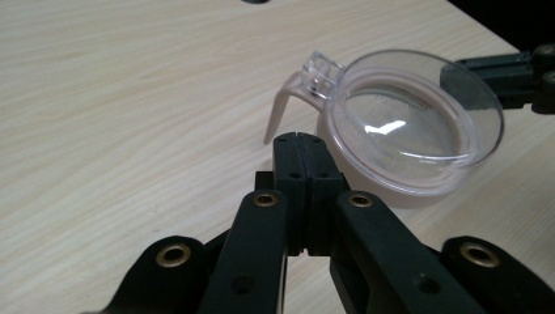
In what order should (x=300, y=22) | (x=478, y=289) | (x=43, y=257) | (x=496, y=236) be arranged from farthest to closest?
(x=300, y=22) > (x=496, y=236) > (x=43, y=257) > (x=478, y=289)

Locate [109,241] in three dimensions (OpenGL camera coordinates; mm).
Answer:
(-108, -55, -183)

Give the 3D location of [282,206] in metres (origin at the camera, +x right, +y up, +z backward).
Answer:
(0.002, -0.013, -0.073)

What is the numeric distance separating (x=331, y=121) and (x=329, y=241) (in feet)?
0.167

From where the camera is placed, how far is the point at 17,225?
7.13 inches

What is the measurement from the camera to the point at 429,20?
14.63 inches

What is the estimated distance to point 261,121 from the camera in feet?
0.816

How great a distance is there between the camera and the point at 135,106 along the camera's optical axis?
24.0 cm

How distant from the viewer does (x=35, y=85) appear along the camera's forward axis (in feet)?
0.785

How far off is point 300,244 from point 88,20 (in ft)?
1.086

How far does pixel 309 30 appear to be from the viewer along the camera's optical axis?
32.5 centimetres

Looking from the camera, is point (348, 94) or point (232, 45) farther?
point (232, 45)

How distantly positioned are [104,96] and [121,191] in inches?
3.74

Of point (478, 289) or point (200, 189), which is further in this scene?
point (200, 189)

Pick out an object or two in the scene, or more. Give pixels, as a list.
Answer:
- cup (405, 131)

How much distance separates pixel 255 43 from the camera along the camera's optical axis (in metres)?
0.302

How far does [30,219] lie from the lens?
0.603 ft

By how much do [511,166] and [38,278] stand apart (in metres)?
0.372
